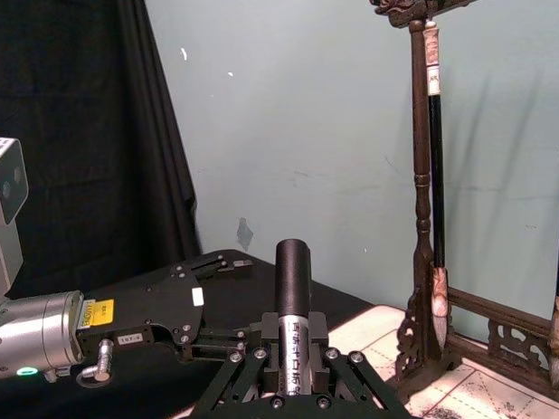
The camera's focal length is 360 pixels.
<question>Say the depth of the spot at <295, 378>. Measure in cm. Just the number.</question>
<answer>14.2</answer>
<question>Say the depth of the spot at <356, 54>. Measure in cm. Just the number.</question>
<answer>44.9</answer>
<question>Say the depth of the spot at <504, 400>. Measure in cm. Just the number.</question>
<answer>31.6</answer>
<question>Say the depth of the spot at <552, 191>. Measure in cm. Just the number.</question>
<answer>31.8</answer>
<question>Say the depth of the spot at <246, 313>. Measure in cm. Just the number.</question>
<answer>52.9</answer>
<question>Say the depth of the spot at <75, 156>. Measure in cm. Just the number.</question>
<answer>79.7</answer>
